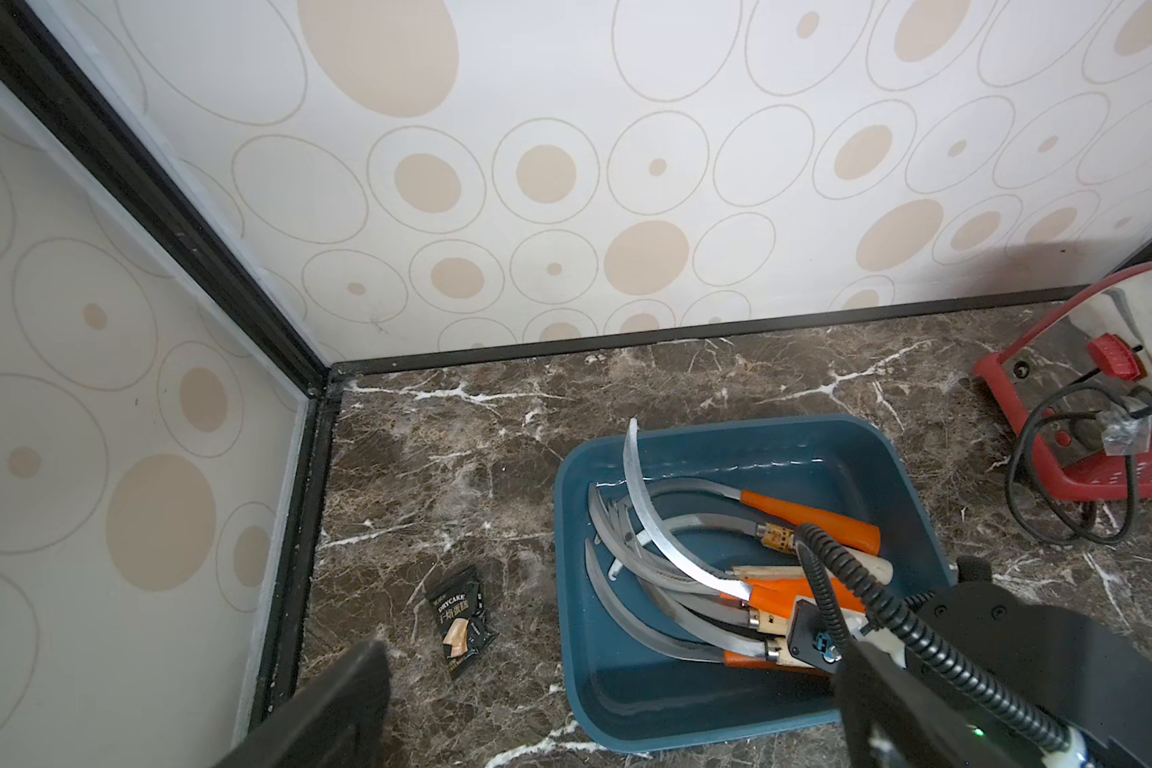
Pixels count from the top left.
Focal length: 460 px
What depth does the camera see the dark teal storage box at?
40.7 cm.
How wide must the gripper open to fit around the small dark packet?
4.3 cm
